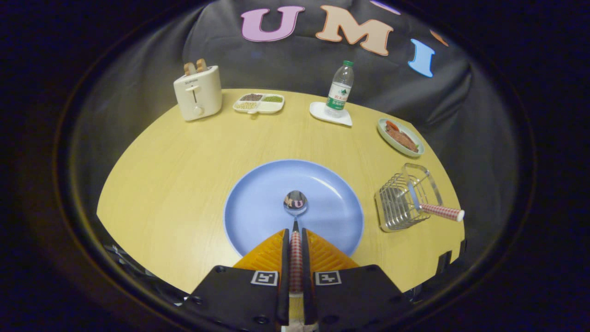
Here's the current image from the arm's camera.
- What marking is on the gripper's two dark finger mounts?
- Each one has a square black-and-white tag, like a fiducial marker.
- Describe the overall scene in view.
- A gripper holds a spoon over a plate on a pale yellow table, seen through a round fisheye view. Around the table are a toaster with bread in it, a divided dish, a bottle, a plate of food and a wire basket. Large colourful letters hang on a dark cloth behind.
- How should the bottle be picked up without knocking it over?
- Grip it firmly around the body and lift it straight up, keeping it upright.
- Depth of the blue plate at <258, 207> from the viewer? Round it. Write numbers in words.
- Twenty-two centimetres.
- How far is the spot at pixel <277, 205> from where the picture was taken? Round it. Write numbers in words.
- Twenty-three centimetres.
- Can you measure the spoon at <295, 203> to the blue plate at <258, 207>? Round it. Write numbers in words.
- Six centimetres.
